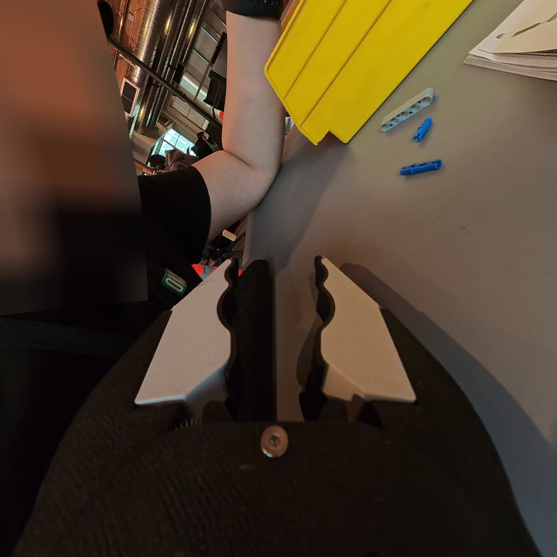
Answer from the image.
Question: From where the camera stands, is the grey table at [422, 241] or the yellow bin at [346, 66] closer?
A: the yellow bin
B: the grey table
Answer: B: the grey table

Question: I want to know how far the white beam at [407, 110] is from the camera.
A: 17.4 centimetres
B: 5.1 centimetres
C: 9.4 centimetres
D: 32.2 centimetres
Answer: A: 17.4 centimetres

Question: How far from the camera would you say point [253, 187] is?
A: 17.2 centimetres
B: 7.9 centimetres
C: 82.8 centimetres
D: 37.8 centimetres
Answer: D: 37.8 centimetres

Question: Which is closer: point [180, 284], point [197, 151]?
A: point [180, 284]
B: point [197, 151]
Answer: A: point [180, 284]

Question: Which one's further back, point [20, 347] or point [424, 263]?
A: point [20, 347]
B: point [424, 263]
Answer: A: point [20, 347]

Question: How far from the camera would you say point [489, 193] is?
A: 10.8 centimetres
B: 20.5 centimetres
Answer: A: 10.8 centimetres

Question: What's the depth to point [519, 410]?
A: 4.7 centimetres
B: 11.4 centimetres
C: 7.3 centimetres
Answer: C: 7.3 centimetres

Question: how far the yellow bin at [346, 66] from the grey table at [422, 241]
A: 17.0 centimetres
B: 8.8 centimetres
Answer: A: 17.0 centimetres

